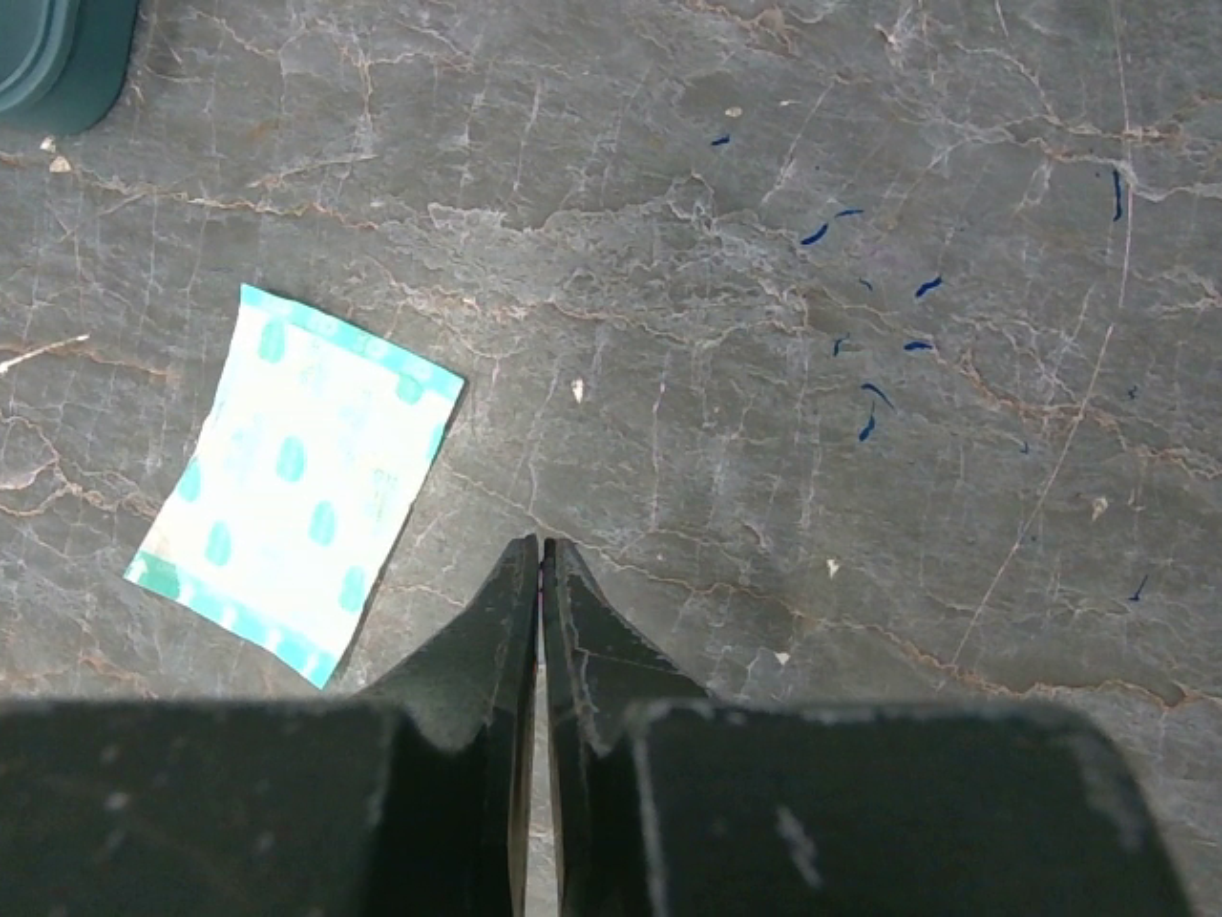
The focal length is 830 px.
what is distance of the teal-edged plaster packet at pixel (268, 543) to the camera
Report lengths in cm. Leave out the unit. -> 21.9
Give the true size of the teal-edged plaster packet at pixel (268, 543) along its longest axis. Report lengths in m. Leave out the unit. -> 0.088
